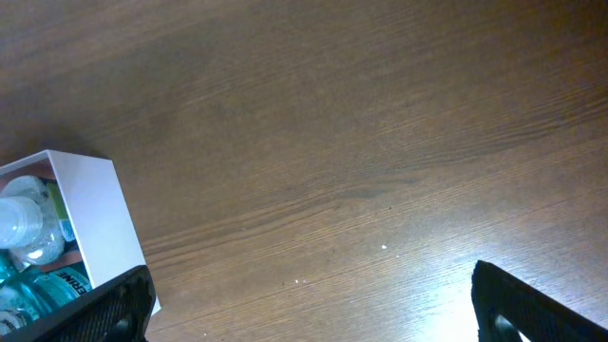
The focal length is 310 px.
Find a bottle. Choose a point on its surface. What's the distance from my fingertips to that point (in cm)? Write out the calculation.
Where the fingertips would meet: at (300, 283), depth ≈ 9.5 cm
Bottle: at (32, 237), depth ≈ 25.7 cm
Forward = object depth − fingertip depth = 25.7 − 9.5 = 16.2 cm
Right of the fingertips ≈ -22.6 cm
Down from the fingertips ≈ 2.2 cm
Distance = √(forward² + right² + down²) = √(16.2² + (-22.6)² + 2.2²) = 27.9 cm
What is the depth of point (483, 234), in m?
0.351
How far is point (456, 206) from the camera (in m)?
0.355
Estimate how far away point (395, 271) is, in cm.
35.2
